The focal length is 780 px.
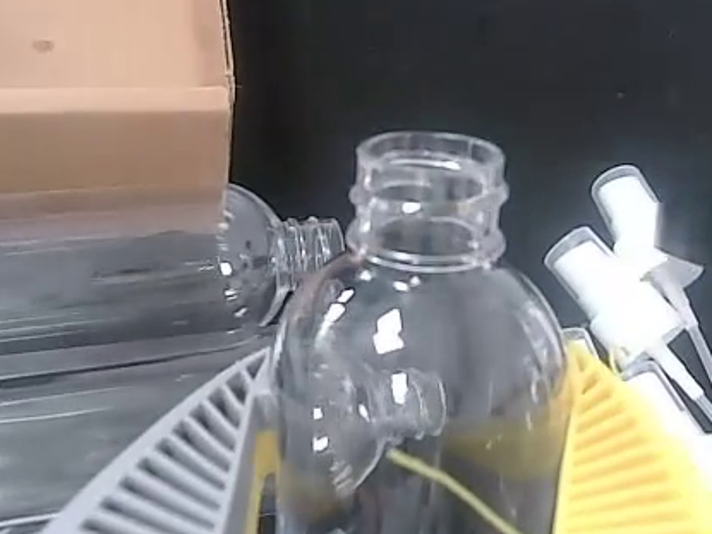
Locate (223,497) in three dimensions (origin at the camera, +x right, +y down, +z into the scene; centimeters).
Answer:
(-1.6, 2.9, 9.9)

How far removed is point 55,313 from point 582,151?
0.189 metres

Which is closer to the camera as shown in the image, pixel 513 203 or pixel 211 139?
pixel 211 139

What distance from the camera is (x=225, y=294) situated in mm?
200

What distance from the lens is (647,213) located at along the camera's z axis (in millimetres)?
259

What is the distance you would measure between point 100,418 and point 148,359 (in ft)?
0.063

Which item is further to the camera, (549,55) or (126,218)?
(549,55)

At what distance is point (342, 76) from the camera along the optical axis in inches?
11.36

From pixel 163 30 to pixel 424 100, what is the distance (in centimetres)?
9.5

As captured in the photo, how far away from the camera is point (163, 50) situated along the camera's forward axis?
0.271 m

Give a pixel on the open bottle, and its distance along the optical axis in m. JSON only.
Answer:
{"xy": [429, 376], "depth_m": 0.104}

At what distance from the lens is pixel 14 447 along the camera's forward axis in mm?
174

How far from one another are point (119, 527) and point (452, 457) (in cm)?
4.2

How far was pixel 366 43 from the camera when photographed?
301mm

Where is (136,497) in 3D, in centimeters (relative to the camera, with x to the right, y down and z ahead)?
(-2.6, 2.8, 9.7)

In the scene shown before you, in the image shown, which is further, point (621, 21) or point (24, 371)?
point (621, 21)

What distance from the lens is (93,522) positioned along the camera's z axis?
9.2 cm

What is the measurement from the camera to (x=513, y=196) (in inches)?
10.48
